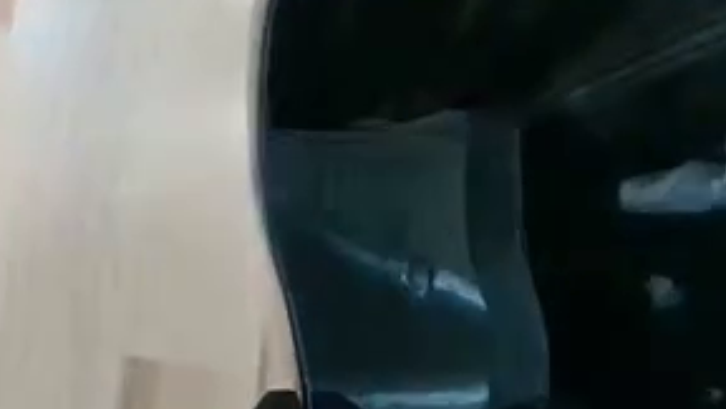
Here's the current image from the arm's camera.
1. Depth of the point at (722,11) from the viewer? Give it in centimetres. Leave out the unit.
16.5
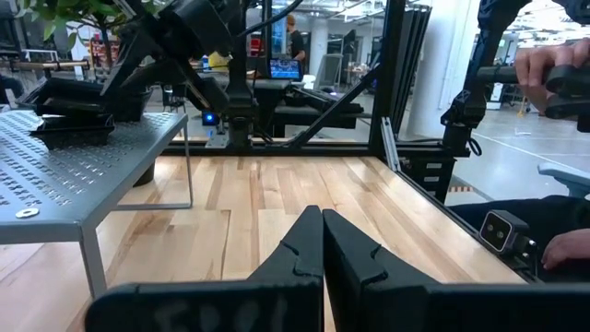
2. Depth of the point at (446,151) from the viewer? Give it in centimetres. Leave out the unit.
83.6
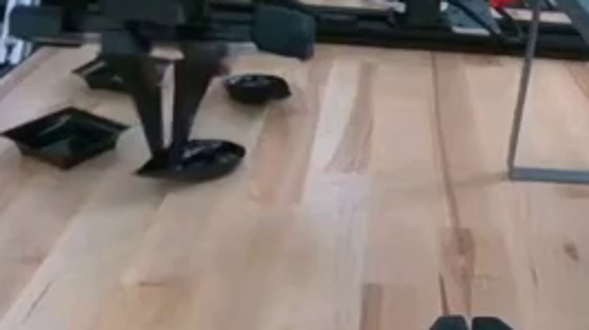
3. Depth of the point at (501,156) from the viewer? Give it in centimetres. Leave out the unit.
53.9
